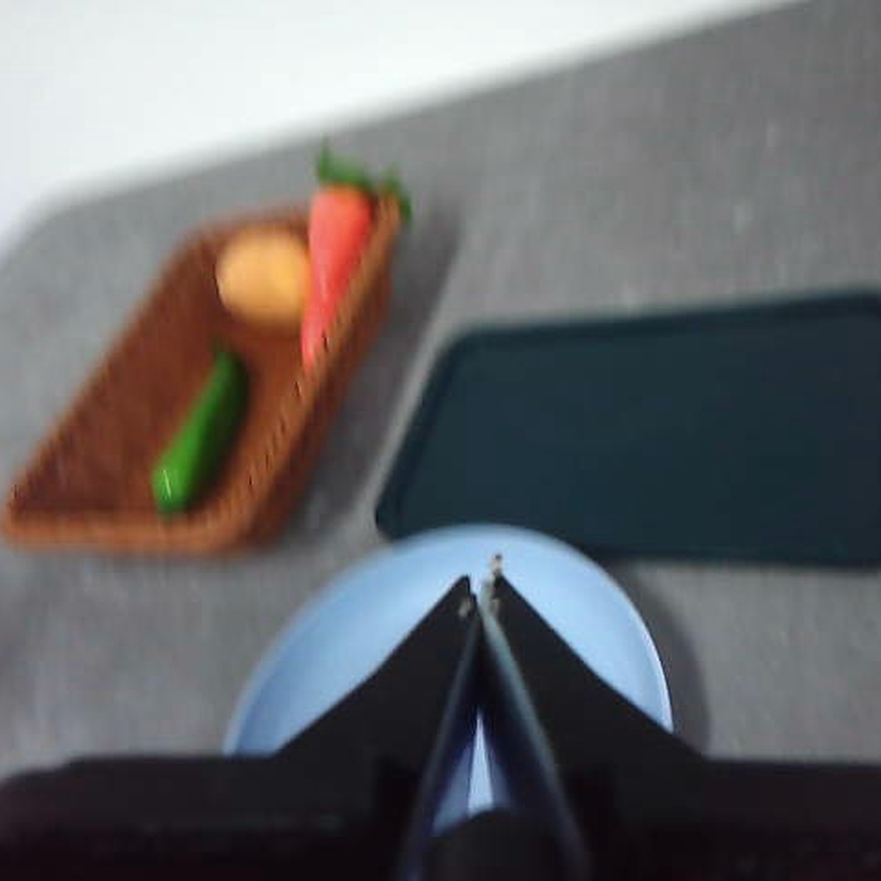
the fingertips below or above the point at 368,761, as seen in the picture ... Above.
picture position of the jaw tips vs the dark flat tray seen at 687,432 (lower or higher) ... Lower.
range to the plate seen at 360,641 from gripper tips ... 30.6 cm.
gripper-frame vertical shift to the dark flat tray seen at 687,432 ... Down 7.7 cm.
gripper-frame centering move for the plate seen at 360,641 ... Left 6.1 cm and down 17.3 cm.
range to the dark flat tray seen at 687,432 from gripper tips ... 31.5 cm.
